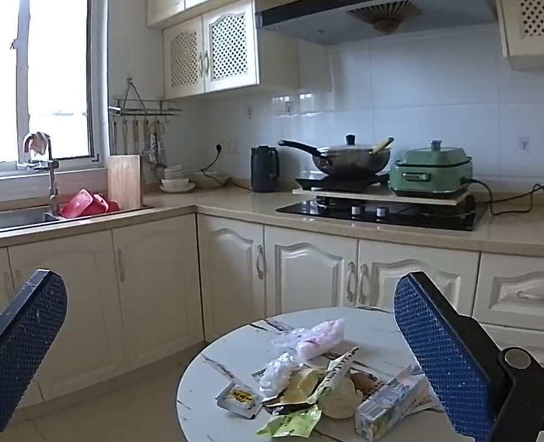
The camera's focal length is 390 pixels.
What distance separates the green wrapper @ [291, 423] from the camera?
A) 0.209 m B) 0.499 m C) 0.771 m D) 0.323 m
B
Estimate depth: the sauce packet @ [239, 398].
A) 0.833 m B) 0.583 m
B
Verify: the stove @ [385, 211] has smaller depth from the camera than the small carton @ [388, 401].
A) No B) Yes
A
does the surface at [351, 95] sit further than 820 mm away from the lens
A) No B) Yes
B
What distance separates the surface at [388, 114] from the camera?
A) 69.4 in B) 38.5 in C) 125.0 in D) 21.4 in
A
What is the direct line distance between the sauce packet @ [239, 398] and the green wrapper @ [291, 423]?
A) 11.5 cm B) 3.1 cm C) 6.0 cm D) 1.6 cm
A
